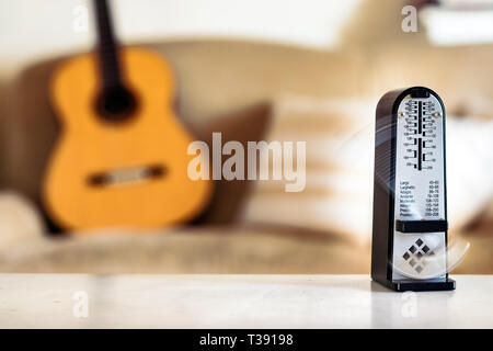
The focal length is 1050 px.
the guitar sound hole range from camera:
8.4 feet
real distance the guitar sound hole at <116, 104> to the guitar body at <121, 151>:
0.4 feet
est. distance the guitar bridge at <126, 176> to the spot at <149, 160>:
0.2 feet
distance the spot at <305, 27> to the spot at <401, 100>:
5.5 feet
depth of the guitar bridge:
8.2 feet
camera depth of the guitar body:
8.2 feet
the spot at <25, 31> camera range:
9.8 feet
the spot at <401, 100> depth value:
4.4 feet
